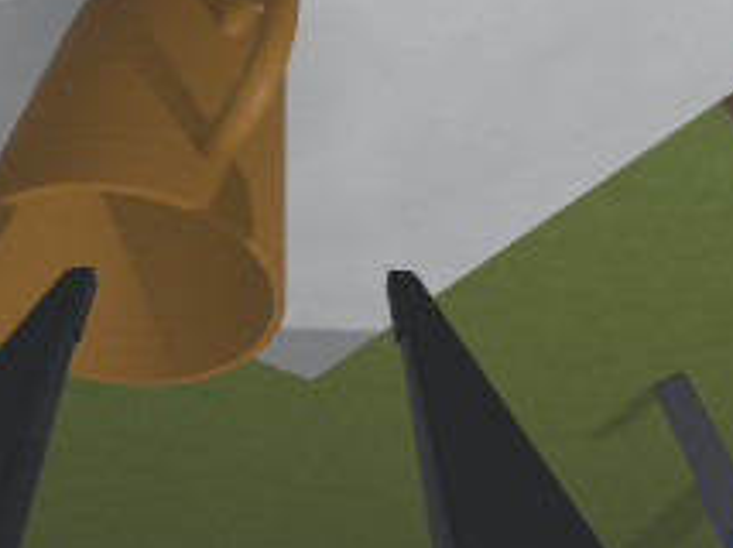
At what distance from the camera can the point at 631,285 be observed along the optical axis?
173.4cm

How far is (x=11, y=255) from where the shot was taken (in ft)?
0.594

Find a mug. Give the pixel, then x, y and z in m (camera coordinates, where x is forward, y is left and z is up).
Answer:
(148,145), at (0.141, 0.053, 0.031)

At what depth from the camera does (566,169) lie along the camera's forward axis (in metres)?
0.296

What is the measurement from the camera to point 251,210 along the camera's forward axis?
0.506 ft

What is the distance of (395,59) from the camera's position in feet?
0.780

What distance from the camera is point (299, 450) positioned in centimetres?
237.1

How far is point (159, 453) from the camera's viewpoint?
2325 millimetres

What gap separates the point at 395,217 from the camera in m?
0.311
